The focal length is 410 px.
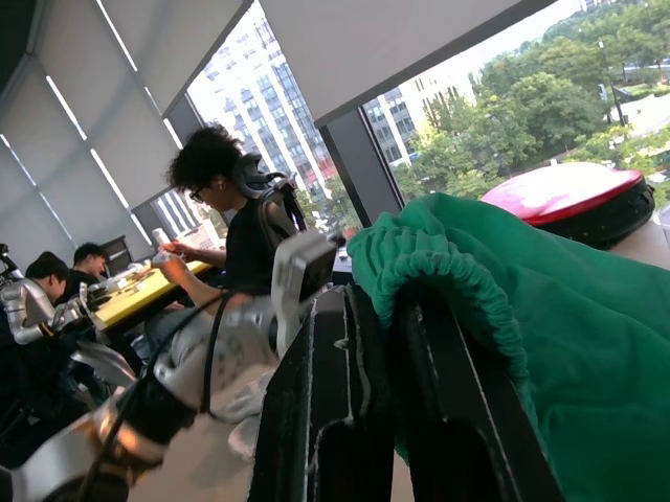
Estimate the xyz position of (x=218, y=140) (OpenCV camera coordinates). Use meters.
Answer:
(-0.311, -0.291, 1.101)

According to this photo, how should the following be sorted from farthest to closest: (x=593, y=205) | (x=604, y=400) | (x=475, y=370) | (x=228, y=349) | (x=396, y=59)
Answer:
(x=396, y=59), (x=593, y=205), (x=228, y=349), (x=604, y=400), (x=475, y=370)

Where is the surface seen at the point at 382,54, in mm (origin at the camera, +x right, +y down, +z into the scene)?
(115, -462, 971)

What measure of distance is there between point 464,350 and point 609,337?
0.053 meters

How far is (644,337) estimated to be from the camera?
3.64 inches

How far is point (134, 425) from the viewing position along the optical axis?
0.337 meters

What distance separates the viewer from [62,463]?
1.044 ft

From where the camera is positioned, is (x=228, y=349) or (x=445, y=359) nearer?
(x=445, y=359)

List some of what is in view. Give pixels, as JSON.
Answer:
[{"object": "yellow desk", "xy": [156, 288]}]

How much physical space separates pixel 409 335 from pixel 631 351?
0.201 ft

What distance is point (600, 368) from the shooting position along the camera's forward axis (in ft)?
0.299

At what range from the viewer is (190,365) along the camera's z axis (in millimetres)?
335

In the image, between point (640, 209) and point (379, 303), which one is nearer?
point (379, 303)

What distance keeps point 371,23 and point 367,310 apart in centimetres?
103.7

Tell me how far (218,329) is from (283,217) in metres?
0.746

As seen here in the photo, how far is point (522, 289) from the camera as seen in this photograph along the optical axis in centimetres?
9.2

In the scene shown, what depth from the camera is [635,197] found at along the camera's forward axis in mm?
486

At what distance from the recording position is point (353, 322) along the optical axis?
69mm
